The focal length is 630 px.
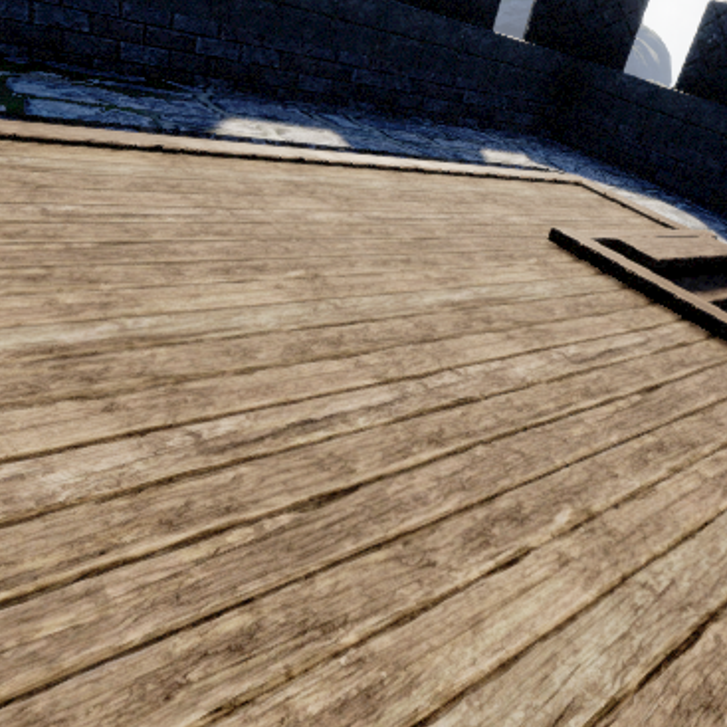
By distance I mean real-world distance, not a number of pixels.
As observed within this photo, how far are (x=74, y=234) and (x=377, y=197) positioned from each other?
6.05 feet

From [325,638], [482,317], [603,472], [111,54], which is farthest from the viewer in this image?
[111,54]

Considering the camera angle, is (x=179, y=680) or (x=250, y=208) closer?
(x=179, y=680)

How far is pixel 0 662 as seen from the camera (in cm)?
115

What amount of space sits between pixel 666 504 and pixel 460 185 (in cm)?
334

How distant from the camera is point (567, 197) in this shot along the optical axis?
5192 mm

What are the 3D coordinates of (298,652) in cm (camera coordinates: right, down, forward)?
(-11, 53, 123)

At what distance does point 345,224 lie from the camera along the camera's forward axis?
3.31 metres

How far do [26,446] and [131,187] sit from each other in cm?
186

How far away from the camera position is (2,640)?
46.6 inches

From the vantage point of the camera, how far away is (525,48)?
23.1 ft

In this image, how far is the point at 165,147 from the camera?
364 cm

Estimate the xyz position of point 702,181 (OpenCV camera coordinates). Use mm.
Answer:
(3753, -2029, 6431)

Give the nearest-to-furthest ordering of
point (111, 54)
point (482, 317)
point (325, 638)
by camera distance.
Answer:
point (325, 638) < point (482, 317) < point (111, 54)

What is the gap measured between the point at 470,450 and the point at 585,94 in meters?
7.15

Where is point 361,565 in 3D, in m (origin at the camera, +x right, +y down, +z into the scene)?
(0.01, 0.44, 1.43)

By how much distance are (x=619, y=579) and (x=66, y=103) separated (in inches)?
158

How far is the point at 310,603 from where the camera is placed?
133cm

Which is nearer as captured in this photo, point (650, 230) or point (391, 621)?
point (391, 621)

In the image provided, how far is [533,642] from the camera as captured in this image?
1334 mm

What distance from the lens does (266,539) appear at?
1.45 metres

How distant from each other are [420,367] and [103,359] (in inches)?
37.8

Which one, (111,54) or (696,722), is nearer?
(696,722)
